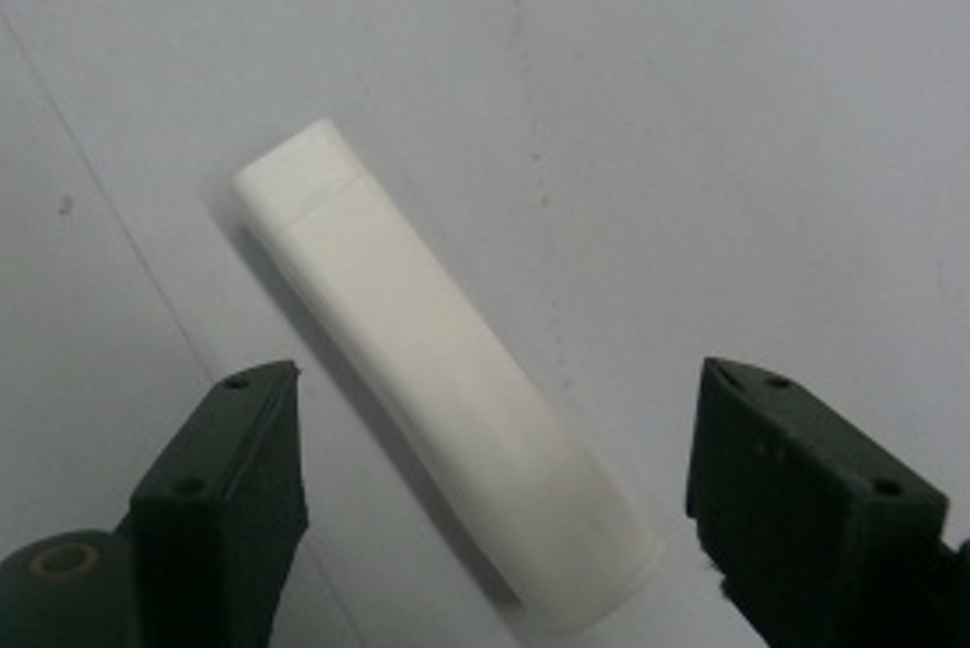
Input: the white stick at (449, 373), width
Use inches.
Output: Approximately 0.8 inches
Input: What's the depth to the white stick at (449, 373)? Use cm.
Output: Approximately 11.9 centimeters
